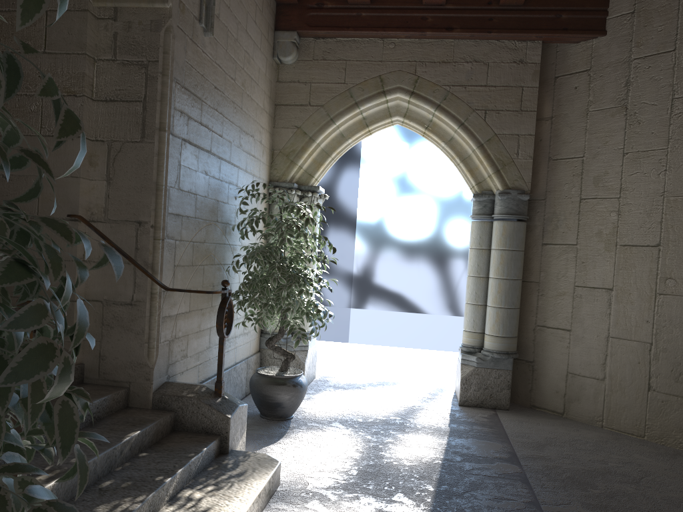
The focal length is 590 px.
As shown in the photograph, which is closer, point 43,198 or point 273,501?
point 273,501

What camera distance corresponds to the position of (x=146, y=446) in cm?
270

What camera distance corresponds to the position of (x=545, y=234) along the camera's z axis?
481 cm

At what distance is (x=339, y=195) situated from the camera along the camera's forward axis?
678 centimetres

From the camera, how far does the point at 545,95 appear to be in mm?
4848

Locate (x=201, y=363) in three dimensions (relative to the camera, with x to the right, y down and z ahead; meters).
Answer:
(-0.87, 0.49, 3.67)

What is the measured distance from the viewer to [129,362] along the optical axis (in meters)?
3.02

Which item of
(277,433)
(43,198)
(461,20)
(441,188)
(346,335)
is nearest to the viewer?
(43,198)

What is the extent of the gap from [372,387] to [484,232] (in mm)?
1679

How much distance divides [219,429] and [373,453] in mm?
984

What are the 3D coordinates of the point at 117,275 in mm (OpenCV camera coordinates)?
(-319, -11, 840)

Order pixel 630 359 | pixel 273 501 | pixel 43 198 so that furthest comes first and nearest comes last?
pixel 630 359 > pixel 43 198 > pixel 273 501

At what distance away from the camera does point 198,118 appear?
3352mm

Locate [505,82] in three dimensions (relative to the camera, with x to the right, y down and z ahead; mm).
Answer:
(1304, -1597, 4688)

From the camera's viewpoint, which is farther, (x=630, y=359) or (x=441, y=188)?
(x=441, y=188)

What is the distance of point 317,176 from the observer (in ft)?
16.8

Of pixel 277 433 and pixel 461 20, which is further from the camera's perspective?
pixel 461 20

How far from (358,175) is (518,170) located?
240 cm

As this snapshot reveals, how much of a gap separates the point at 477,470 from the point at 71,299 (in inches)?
92.6

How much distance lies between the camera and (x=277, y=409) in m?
3.98

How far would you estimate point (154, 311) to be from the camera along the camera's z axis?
9.84ft

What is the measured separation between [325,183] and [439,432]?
3.63 metres

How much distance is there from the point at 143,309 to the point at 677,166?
11.7 ft
